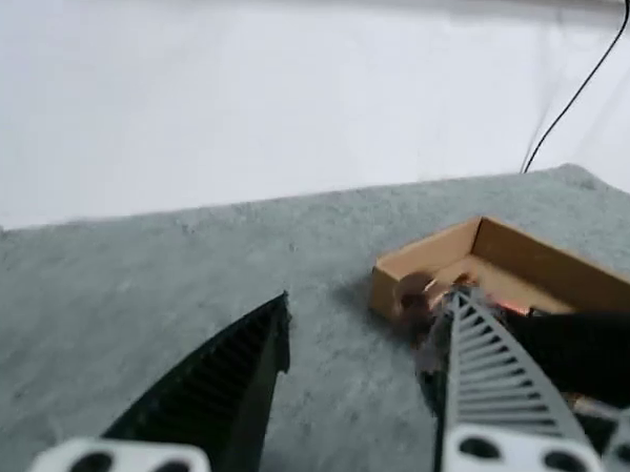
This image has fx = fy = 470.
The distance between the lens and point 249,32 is 17.0 inches.
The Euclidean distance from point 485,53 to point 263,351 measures 21.9 inches.
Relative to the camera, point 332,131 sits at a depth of 20.4 inches.
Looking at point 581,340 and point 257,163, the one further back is point 257,163.
